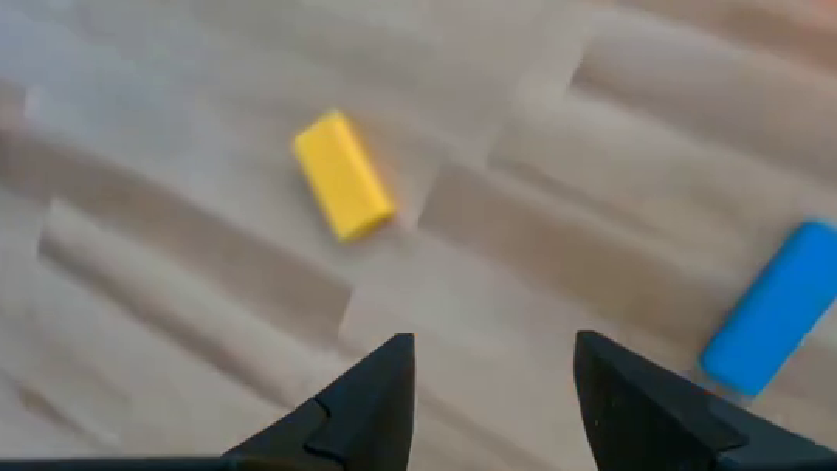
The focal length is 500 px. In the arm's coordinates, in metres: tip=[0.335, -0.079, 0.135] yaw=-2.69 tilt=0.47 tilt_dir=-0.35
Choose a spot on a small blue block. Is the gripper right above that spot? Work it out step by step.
Small blue block: at (820, 257)
Where the gripper would land: (573, 297)
Offset right in the image: about 0.099 m
Offset up in the image: about 0.019 m
Image right, in the arm's axes = (cos(yaw), sin(yaw)) = (cos(-2.69), sin(-2.69)) = (-0.900, -0.436)
Image up, in the arm's axes = (-sin(yaw), cos(yaw)) = (0.436, -0.900)
Move = offset right * image right + offset up * image up = 0.099 * (-0.900, -0.436) + 0.019 * (0.436, -0.900) = (-0.081, -0.060) m
Goal = tip + move = (0.335, -0.079) + (-0.081, -0.060) = (0.254, -0.139) m
Length of the move = sqrt((-0.081)^2 + (-0.060)^2) = 0.101 m
Lined up (within 0.02 m)? 0.101 >= 0.02, so no
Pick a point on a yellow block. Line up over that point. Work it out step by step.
Yellow block: at (347, 189)
Where the gripper would land: (573, 297)
Offset right in the image: about -0.113 m
Offset up in the image: about 0.054 m
Image right, in the arm's axes = (cos(yaw), sin(yaw)) = (cos(-2.69), sin(-2.69)) = (-0.900, -0.436)
Image up, in the arm's axes = (-sin(yaw), cos(yaw)) = (0.436, -0.900)
Move = offset right * image right + offset up * image up = -0.113 * (-0.900, -0.436) + 0.054 * (0.436, -0.900) = (0.125, 0.001) m
Goal = tip + move = (0.335, -0.079) + (0.125, 0.001) = (0.460, -0.078) m
Length of the move = sqrt(0.125^2 + 0.001^2) = 0.125 m
Already lined up (within 0.02 m)? 0.125 >= 0.02, so no
